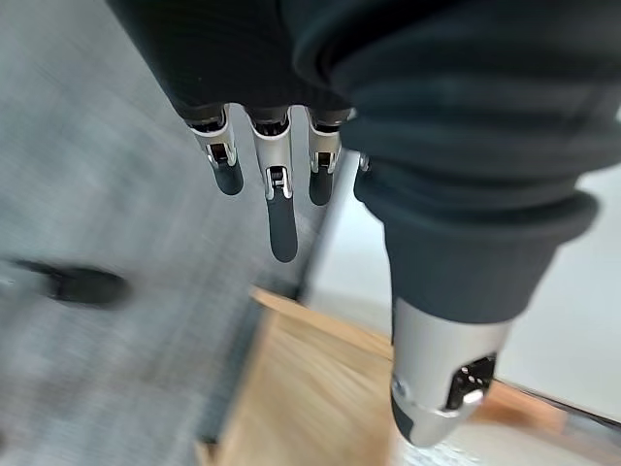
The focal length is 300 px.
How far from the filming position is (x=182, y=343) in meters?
0.57

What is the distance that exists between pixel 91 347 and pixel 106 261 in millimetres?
142

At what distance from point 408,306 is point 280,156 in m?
0.10

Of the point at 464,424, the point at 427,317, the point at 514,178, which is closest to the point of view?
the point at 514,178

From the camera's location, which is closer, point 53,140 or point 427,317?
point 427,317

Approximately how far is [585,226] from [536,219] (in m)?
0.01

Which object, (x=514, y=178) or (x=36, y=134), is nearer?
(x=514, y=178)

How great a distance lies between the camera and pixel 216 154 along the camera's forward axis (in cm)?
15.2

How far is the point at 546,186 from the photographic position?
2.50 inches

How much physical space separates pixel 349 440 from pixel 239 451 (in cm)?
29.7

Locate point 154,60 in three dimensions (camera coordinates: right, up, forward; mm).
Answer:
(-44, 51, 82)

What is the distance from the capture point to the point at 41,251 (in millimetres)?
468

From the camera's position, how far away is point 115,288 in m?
0.52

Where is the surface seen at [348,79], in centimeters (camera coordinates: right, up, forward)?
(0.7, 3.6, 6.4)

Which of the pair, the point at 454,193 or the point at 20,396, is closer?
the point at 454,193

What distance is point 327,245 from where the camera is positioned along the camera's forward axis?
707mm

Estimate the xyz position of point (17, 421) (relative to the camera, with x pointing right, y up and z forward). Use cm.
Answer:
(-46.0, -26.4, 45.9)

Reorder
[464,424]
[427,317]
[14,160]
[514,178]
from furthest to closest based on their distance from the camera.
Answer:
[14,160] → [464,424] → [427,317] → [514,178]

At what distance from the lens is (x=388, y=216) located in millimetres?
77

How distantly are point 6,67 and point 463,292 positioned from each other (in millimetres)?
685

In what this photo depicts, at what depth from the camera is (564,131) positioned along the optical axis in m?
0.06

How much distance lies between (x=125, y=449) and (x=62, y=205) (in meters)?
0.42

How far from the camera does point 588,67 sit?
1.88 inches
